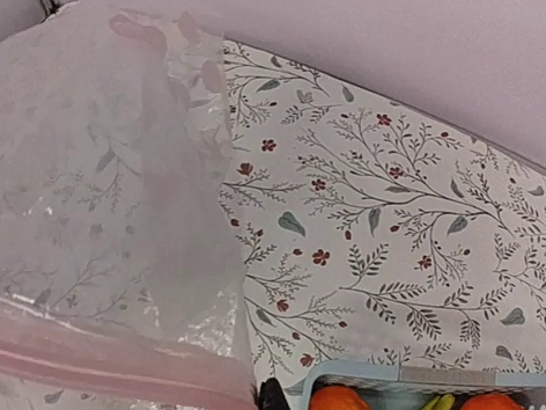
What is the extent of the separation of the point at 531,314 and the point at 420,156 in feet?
0.719

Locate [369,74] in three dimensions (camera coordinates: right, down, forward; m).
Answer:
(0.126, -0.166, 0.480)

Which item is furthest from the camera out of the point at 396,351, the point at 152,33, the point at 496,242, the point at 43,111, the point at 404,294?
the point at 152,33

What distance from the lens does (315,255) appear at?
1.253ft

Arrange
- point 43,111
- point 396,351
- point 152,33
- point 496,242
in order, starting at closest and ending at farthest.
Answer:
point 396,351
point 496,242
point 43,111
point 152,33

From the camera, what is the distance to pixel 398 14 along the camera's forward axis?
1.272ft

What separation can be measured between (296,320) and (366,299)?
0.225ft

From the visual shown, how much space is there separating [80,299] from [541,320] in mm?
479

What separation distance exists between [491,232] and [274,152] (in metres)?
0.260

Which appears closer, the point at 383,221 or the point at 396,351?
the point at 396,351

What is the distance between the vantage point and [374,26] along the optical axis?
41.5 cm

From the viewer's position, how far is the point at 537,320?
34.4cm

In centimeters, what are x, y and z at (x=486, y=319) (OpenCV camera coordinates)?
(21.6, 11.5, 34.8)

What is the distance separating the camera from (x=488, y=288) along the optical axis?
0.362 metres

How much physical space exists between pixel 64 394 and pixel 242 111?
369mm

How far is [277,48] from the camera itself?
51.6 centimetres

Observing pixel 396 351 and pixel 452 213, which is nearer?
pixel 396 351

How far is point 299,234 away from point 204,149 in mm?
146

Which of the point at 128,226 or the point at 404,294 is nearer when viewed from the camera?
the point at 404,294

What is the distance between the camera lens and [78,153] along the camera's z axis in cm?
43.4

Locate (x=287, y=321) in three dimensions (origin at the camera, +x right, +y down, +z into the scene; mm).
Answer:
(14, 107, 352)

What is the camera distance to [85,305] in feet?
1.146

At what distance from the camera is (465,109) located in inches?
17.63
